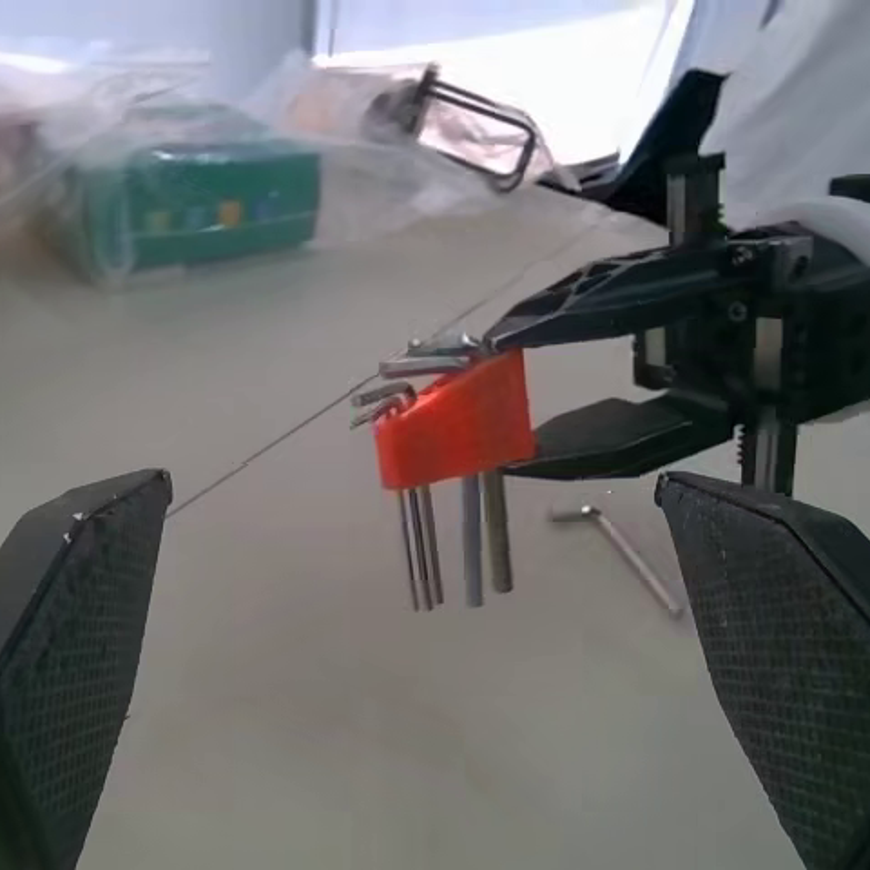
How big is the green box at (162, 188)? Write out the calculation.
Actual size ≈ 19.0 cm
Endpoints: (44, 212), (317, 157)
Size in pixels = sqrt((317 - 44)^2 + (212 - 157)^2) = 278 px
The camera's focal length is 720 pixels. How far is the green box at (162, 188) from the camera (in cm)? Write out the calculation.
Distance = focal length * actual size / size in pixels = 720 * 19.0 / 278 = 49.2 cm
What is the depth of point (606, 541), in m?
0.32
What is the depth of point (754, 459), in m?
0.20
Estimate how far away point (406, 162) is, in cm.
60.5
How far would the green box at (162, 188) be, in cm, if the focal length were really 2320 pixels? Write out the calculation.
Distance = focal length * actual size / size in pixels = 2320 * 19.0 / 278 = 158.6 cm
